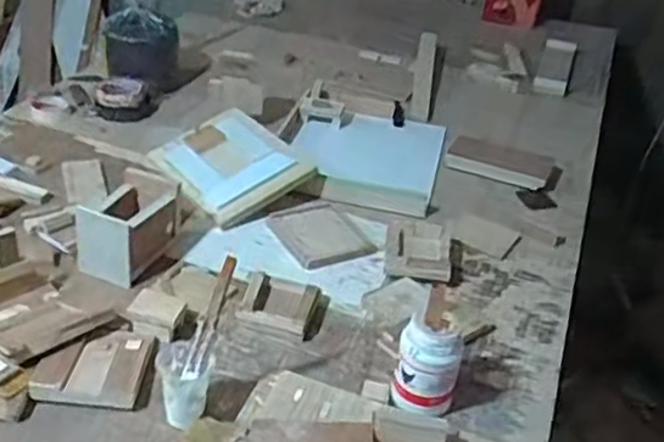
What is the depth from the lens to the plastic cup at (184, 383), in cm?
93.7
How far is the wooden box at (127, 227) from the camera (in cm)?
119.7
